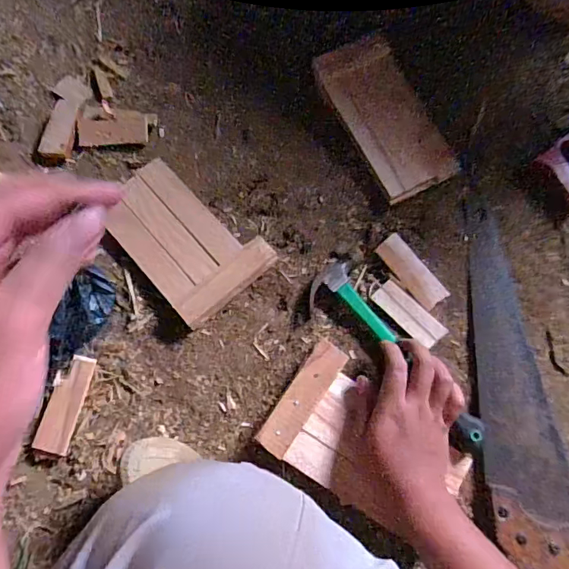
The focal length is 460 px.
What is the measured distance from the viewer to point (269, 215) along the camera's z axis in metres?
0.599

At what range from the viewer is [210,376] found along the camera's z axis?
53.8 centimetres

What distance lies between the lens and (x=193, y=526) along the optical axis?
272 millimetres

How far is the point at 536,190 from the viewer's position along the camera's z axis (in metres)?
0.582

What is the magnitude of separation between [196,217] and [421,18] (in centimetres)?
41.5

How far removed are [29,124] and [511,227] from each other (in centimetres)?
66.2

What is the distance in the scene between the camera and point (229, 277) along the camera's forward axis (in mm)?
549

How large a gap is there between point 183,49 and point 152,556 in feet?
2.141

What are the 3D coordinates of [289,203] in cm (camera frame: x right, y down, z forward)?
(0.7, -10.7, 60.3)

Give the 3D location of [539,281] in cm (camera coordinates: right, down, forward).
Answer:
(31.5, -0.4, 56.3)

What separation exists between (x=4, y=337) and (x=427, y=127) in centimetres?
57.2

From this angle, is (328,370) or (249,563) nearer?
(249,563)

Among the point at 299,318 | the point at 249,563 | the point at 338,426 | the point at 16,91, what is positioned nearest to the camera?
the point at 249,563

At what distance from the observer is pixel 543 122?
616mm

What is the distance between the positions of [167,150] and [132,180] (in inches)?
2.54

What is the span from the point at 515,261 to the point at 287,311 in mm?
293

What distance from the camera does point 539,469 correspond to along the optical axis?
50.1 cm

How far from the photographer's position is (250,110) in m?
0.642

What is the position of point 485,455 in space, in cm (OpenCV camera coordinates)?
(22.2, 18.9, 50.2)

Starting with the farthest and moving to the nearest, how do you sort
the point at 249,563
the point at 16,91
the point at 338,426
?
the point at 16,91 → the point at 338,426 → the point at 249,563

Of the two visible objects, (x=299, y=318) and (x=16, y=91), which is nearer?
(x=299, y=318)

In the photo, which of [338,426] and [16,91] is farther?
[16,91]

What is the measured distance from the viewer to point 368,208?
598 mm
